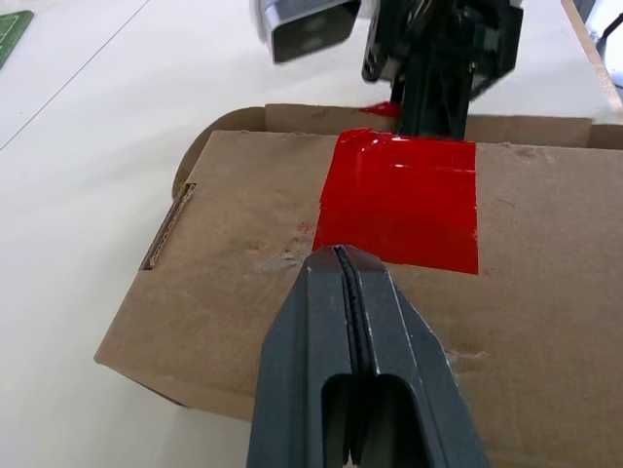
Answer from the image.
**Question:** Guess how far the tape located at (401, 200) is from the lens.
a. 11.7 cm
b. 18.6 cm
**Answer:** a.

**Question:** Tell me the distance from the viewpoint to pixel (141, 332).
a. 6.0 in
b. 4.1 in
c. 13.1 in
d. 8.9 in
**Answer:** b.

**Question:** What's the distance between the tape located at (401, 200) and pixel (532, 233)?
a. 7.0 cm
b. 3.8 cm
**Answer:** b.

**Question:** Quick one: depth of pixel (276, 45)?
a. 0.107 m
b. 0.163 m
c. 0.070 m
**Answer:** b.

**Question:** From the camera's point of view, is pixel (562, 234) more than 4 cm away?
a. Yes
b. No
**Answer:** a.

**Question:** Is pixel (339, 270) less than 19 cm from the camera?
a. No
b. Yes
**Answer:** b.

